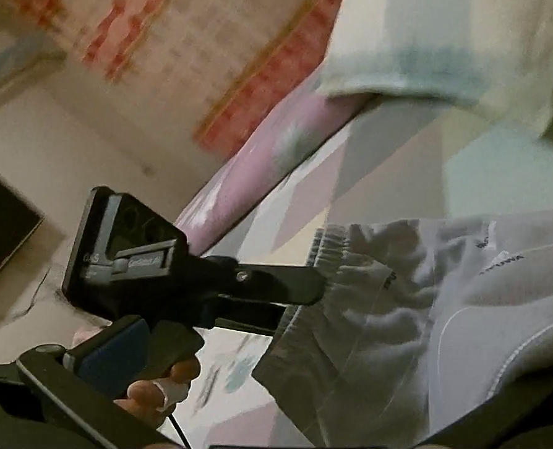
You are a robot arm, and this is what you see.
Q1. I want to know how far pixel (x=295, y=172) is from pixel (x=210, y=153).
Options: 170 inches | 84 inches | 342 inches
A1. 84 inches

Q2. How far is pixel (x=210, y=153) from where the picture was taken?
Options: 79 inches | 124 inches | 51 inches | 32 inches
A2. 124 inches

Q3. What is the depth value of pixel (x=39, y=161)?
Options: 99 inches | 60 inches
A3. 99 inches

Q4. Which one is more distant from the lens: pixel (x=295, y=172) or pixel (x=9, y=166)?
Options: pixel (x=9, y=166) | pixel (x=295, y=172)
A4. pixel (x=9, y=166)

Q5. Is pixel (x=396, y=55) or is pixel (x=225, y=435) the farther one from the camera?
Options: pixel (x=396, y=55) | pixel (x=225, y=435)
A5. pixel (x=396, y=55)

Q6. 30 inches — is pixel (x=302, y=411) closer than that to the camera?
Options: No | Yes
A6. Yes

